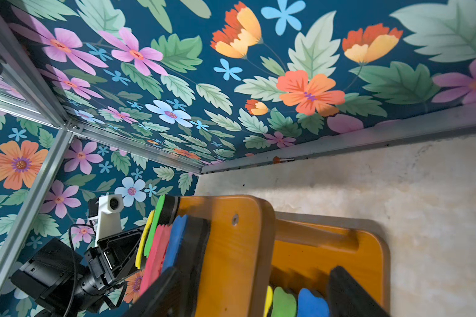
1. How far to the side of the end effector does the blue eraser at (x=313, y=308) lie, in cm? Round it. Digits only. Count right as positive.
6
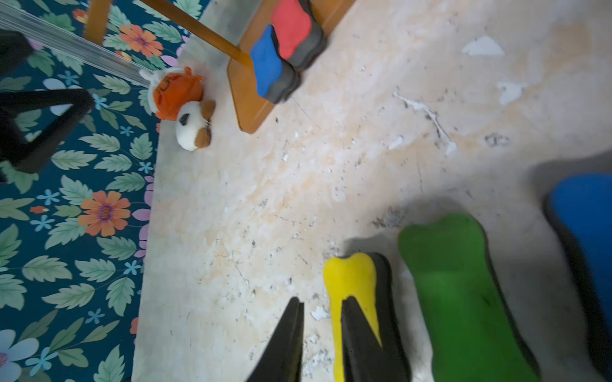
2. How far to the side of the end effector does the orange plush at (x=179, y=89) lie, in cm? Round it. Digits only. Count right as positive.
-23
